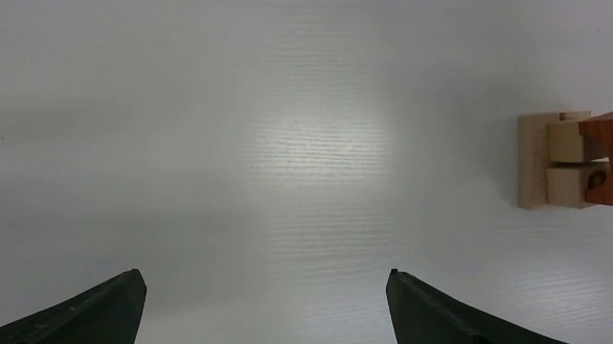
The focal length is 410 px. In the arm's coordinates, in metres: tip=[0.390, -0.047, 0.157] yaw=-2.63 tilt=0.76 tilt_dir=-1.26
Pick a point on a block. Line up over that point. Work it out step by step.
Block: at (569, 182)
Going straight down, the gripper lands at: (233, 227)
Gap right in the picture ≈ 0.247 m
Gap up in the picture ≈ 0.031 m
Picture right, in the arm's axes = (cos(yaw), sin(yaw)) = (cos(-2.63), sin(-2.63)) = (-0.872, -0.490)
Picture up, in the arm's axes = (-sin(yaw), cos(yaw)) = (0.490, -0.872)
Move = gap right × picture right + gap up × picture up = 0.247 × (-0.872, -0.490) + 0.031 × (0.490, -0.872) = (-0.200, -0.148) m
Target = tip + move = (0.390, -0.047) + (-0.200, -0.148) = (0.190, -0.195) m
Distance to move = √((-0.200)² + (-0.148)²) = 0.249 m
Lined up already (within 0.02 m)? 0.249 ≥ 0.02, so no
